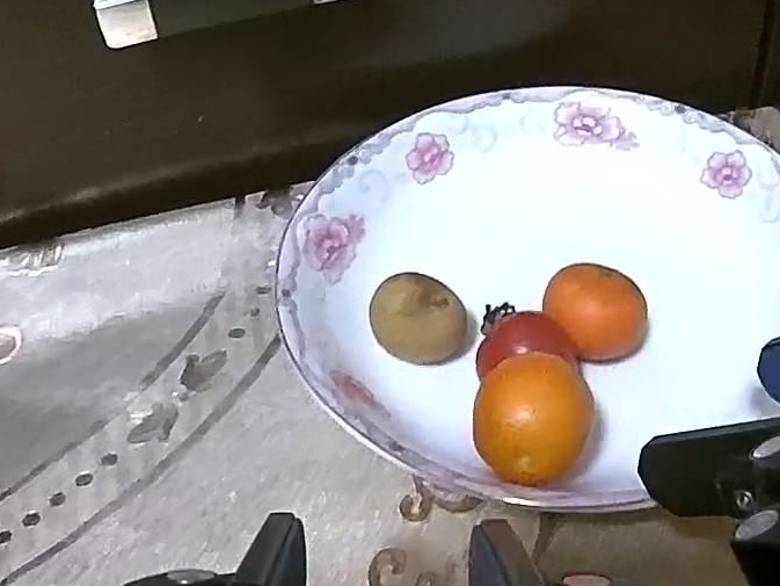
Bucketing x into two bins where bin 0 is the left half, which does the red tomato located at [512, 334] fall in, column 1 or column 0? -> Column 1
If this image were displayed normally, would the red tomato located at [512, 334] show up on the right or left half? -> Right
